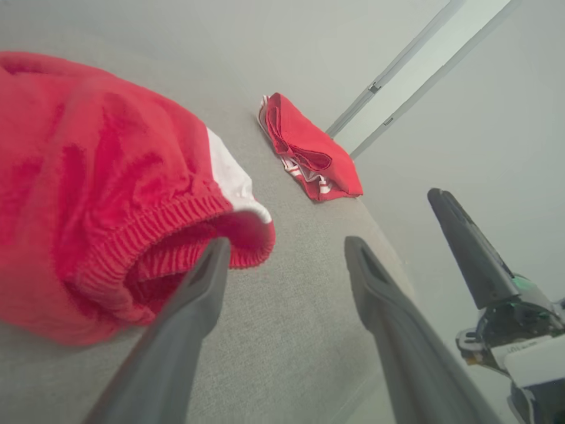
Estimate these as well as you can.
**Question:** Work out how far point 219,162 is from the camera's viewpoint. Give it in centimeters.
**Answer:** 14.9 centimeters from the camera.

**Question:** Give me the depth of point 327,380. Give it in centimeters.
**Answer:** I'd say 24.3 centimeters.

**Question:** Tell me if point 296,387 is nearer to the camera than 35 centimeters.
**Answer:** Yes

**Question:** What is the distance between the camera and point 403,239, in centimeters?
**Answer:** I'd say 94.2 centimeters.

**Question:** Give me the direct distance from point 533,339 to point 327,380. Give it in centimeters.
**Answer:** Roughly 16.1 centimeters in a straight line.

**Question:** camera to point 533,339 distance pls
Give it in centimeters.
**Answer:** Somewhere near 14.0 centimeters.

